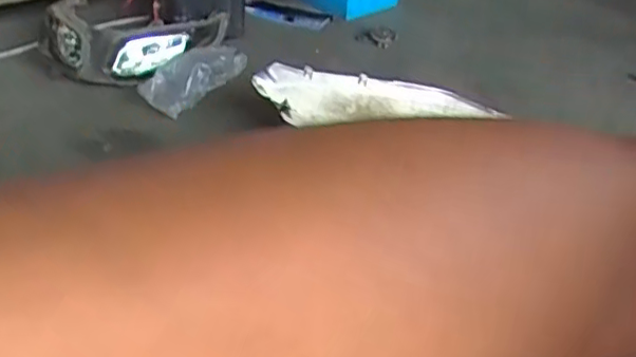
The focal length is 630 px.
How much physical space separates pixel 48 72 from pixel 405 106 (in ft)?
2.43

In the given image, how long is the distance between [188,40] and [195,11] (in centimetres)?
10.8

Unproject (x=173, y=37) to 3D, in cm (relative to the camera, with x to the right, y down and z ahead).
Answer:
(-30.4, -29.7, 132.2)

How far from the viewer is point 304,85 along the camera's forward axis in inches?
43.12

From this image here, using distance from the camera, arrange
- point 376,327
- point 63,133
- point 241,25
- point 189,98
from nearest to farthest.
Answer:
point 376,327 → point 63,133 → point 189,98 → point 241,25

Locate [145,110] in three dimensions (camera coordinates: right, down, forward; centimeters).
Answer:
(-32.7, -12.9, 118.7)

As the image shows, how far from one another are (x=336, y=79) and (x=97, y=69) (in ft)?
1.60

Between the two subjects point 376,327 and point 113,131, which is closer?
point 376,327

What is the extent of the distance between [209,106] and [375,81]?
0.981ft

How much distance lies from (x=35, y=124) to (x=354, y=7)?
2.877ft

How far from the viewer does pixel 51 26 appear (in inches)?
51.24

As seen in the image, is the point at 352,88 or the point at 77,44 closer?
the point at 352,88

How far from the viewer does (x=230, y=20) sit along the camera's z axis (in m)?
1.48

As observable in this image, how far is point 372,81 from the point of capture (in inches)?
44.44

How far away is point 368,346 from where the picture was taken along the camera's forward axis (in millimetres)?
109

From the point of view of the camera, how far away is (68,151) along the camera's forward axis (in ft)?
3.47

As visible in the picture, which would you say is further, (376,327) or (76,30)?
(76,30)

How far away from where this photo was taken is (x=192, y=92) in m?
1.18

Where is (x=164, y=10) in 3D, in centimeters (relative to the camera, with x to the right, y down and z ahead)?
(-34.7, -38.0, 141.6)

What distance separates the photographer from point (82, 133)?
1066 mm

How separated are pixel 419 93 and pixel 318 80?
188 mm

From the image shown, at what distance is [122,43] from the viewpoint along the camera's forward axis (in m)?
1.24

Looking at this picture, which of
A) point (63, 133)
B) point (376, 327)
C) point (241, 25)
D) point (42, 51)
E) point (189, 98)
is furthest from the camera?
point (241, 25)
